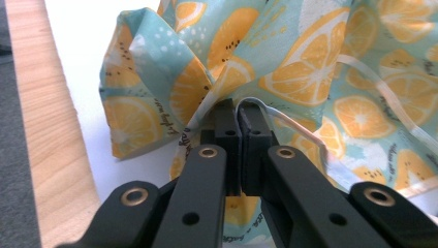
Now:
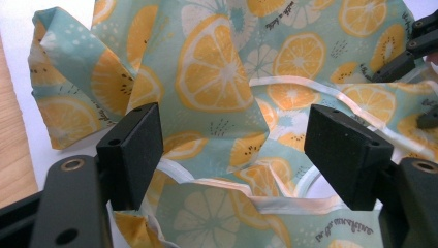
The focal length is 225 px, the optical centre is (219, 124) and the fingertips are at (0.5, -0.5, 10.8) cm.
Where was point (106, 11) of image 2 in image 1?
[196, 15]
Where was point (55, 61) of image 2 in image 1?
[140, 68]
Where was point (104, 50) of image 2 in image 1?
[192, 58]
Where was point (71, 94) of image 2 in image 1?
[138, 97]
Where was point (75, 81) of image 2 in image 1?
[156, 90]
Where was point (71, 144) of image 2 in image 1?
[130, 151]
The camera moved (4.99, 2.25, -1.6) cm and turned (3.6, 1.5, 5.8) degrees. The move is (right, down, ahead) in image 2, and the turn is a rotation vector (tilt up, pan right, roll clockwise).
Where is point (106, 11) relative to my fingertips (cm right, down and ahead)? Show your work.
In image 1: (196, 15)
Lens distortion: small
With the camera's turn undone = (196, 15) rotated by (-3.6, -1.5, -5.8) degrees = (181, 35)
Shift in x = 181 - 106 = 75 px
Pixels from centre = 181 - 219 = -38 px
Depth = (focal length * move right - pixels from centre * move ahead) / shift = (225 * 4.99 - (-38) * (-1.6)) / 75 = (1122.75 - 60.8) / 75 = 1061.95 / 75 = 14.2 cm
Right of the camera = (x - centre x) * depth / focal length = (106 - 219) * 14.2 / 225 = -7.1 cm
Down from the camera = (y - centre y) * depth / focal length = (11 - 124) * 14.2 / 225 = -7.1 cm
Offset = (right, down, depth) - fingertips = (-7.1, -7.1, 14.2) - (0.5, -0.5, 10.8) = (-7.6, -6.6, 3.4) cm
Would closing now pinch that exact spot? no
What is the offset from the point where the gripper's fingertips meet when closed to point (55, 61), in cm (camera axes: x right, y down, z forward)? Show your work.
In image 1: (140, 68)
Lens distortion: small
With the camera's turn undone = (140, 68) rotated by (-3.6, -1.5, -5.8) degrees = (130, 91)
Shift in x = 130 - 55 = 75 px
Pixels from centre = 130 - 219 = -89 px
Depth = (focal length * move right - pixels from centre * move ahead) / shift = (225 * 4.99 - (-89) * (-1.6)) / 75 = (1122.75 - 142.4) / 75 = 980.35 / 75 = 13.1 cm
Right of the camera = (x - centre x) * depth / focal length = (55 - 219) * 13.1 / 225 = -9.5 cm
Down from the camera = (y - centre y) * depth / focal length = (61 - 124) * 13.1 / 225 = -3.7 cm
Offset = (right, down, depth) - fingertips = (-9.5, -3.7, 13.1) - (0.5, -0.5, 10.8) = (-10.0, -3.2, 2.3) cm
Would closing now pinch that exact spot? no
